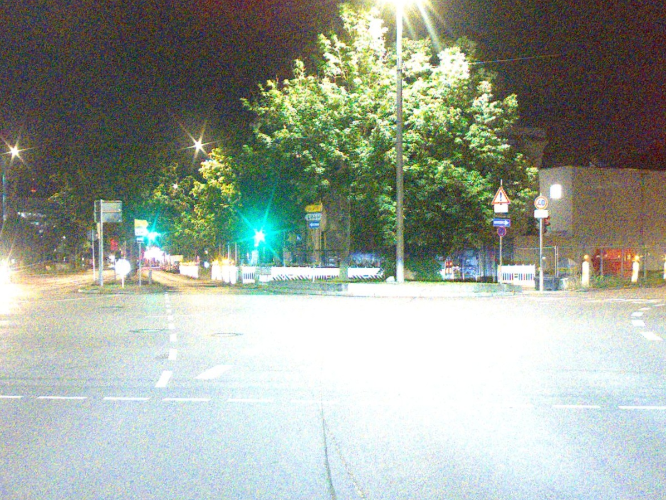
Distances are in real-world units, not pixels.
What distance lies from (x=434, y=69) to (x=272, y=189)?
18.1 metres

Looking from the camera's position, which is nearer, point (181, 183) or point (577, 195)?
point (181, 183)

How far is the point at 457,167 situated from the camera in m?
44.7

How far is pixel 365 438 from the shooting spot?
25.2ft

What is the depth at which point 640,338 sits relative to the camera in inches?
647

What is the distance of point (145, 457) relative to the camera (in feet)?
22.9

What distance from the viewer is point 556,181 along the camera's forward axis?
74.6 m

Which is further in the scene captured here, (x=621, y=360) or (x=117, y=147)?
(x=117, y=147)

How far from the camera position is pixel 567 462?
682 cm

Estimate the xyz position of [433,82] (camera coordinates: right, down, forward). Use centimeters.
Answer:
(495, -787, 4426)

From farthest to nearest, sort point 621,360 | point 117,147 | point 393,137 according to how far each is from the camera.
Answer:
point 117,147
point 393,137
point 621,360

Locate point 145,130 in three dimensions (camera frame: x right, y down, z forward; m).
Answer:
(-12.06, -7.32, 58.02)

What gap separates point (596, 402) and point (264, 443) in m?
4.09

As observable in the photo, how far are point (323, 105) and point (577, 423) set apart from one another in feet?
115

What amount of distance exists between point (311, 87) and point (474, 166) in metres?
9.25

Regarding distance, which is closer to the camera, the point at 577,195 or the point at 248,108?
the point at 248,108

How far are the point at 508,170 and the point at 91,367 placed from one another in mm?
34969

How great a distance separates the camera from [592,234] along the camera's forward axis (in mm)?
74305

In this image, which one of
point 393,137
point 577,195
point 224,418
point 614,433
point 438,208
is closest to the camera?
point 614,433

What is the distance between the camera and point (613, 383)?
10949 millimetres

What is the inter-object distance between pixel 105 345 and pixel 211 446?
29.5 feet

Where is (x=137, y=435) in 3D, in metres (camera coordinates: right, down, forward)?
(-1.70, 1.53, 7.82)

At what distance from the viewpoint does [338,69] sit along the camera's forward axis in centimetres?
4126
